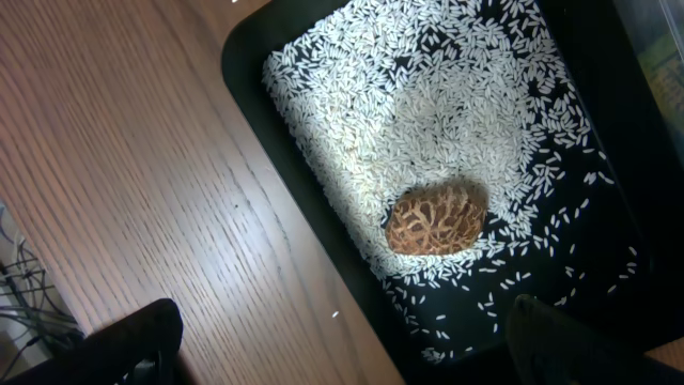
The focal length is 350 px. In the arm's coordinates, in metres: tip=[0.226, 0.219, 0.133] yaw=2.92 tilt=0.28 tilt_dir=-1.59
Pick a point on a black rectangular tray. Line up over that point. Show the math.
Black rectangular tray: pixel (241, 87)
Going straight down, the gripper lands at: (355, 206)
Offset right in the image ≈ -0.073 m
Offset up in the image ≈ 0.076 m
Image right, in the arm's axes = (cos(yaw), sin(yaw)) = (cos(2.92), sin(2.92)) = (-0.976, 0.220)
Image up, in the arm's axes = (-sin(yaw), cos(yaw)) = (-0.220, -0.976)
Move = offset right * image right + offset up * image up = -0.073 * (-0.976, 0.220) + 0.076 * (-0.220, -0.976) = (0.055, -0.090) m
Target = tip + move = (0.226, 0.219) + (0.055, -0.090) = (0.281, 0.129) m
Length of the move = sqrt(0.055^2 + (-0.090)^2) = 0.105 m
Lined up already (within 0.02 m)? 0.105 >= 0.02, so no
